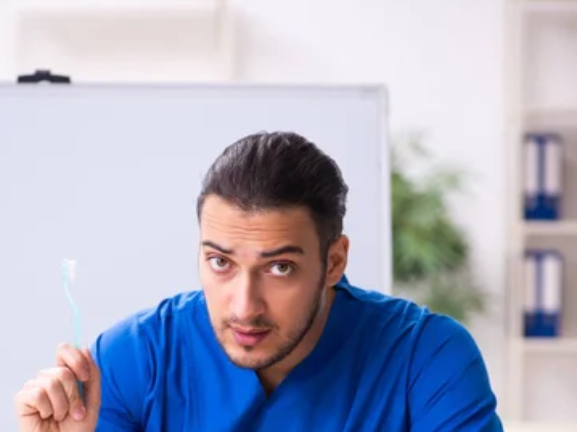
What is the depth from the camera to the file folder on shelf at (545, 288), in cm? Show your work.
Edges: (544, 250), (542, 338)
Real size parallel to the image plane ≈ 27.2 cm
Size in the image = √((544 − 542)² + (338 − 250)²) = 88 px
Focal length ≈ 2070 px
Distance = focal length × real size ÷ size in the image = 2070 × 27.2 ÷ 88 = 639.8 cm
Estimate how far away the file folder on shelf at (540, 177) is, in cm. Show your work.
Edges: (542, 133), (542, 220)
Real size parallel to the image plane ≈ 26.5 cm
Size in the image = 220 − 133 = 87 px
Distance = focal length × real size ÷ size in the image = 2070 × 26.5 ÷ 87 = 630.5 cm
